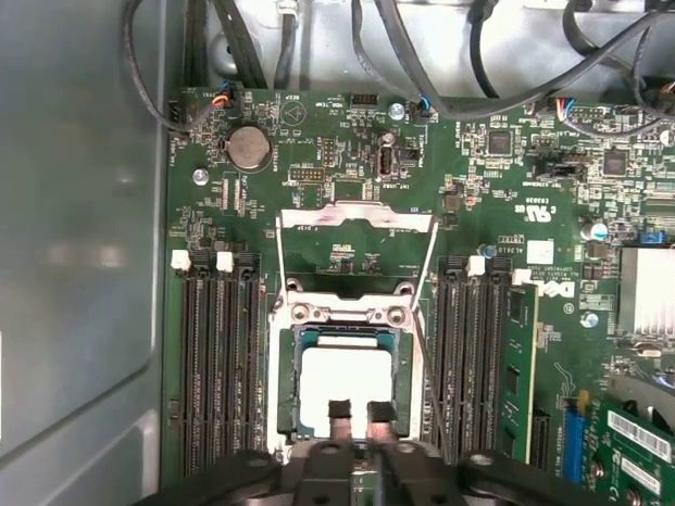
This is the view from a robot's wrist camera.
the point at 637,485 z-depth ... 16.9 cm
farther one between the point at 170,96 and the point at 633,427 ... the point at 170,96
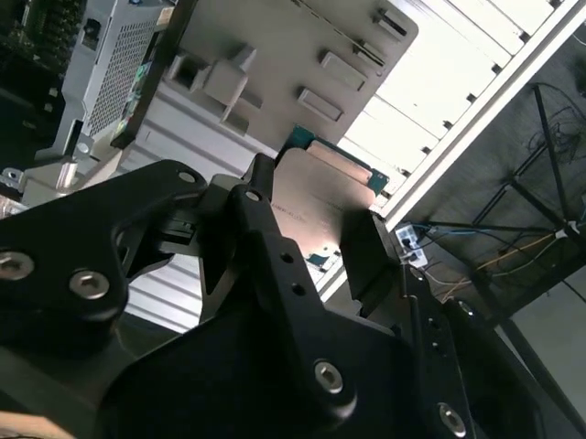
the point at 472,147 z-depth ... 133.0 cm
farther one between the point at 432,26 and the point at 515,388 ... the point at 432,26
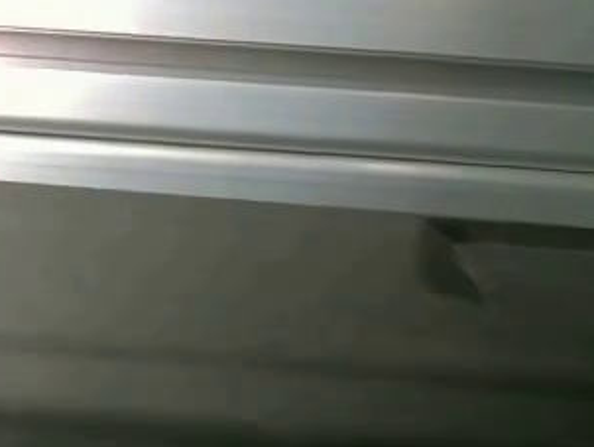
the point at 266,60 z-depth ... 20.1 cm
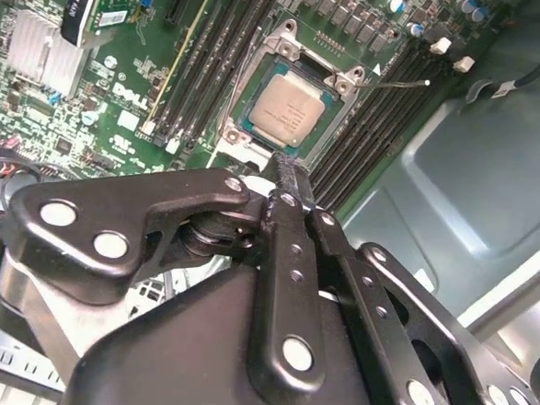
the point at 328,321 z-depth ... 8.4 cm
